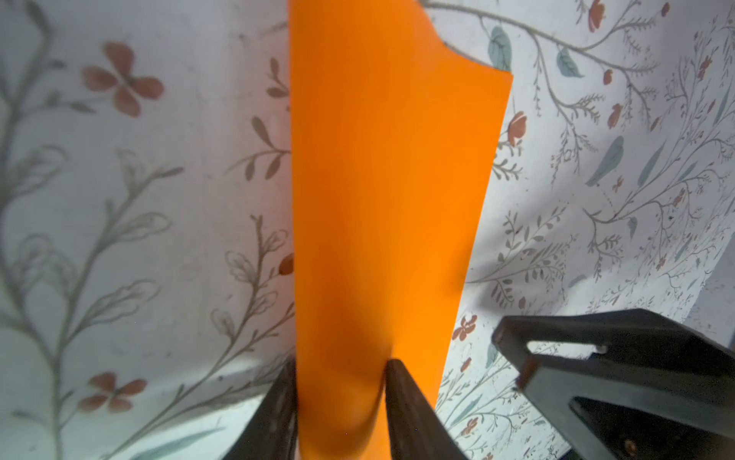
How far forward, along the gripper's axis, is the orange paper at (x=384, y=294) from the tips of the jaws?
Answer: Still 0.008 m.
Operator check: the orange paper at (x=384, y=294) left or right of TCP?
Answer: My answer: right.
